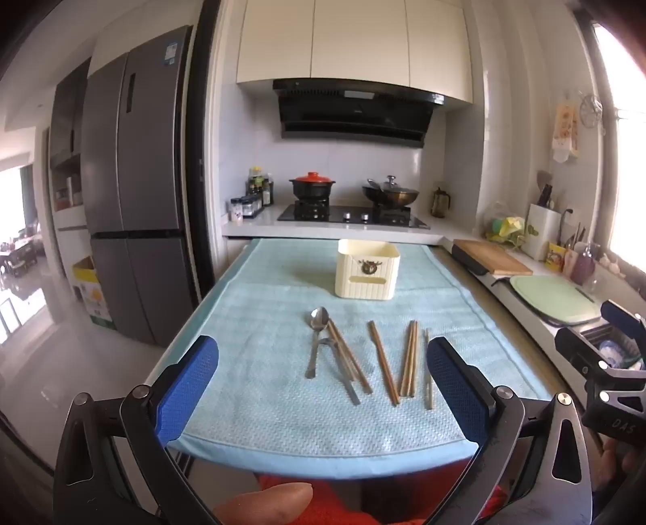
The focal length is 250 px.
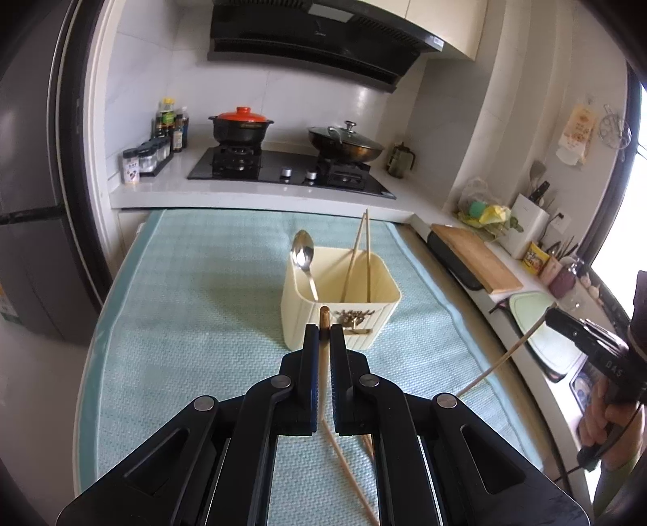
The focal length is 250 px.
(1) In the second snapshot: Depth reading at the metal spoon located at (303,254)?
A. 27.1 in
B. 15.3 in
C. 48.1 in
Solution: B
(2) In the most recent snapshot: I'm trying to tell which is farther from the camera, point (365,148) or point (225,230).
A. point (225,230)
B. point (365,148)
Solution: B
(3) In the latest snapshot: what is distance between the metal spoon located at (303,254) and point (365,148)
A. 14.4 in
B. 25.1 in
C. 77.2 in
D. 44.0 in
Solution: B
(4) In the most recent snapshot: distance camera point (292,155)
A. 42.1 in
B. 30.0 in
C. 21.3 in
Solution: A
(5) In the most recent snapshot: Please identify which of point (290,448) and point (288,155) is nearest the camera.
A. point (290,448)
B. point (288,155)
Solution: A
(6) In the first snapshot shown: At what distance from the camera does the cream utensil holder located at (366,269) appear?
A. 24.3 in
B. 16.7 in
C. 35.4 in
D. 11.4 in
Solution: A
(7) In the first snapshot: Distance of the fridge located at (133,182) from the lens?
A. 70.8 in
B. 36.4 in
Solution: B
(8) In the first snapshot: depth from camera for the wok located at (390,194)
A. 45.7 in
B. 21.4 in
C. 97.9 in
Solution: A
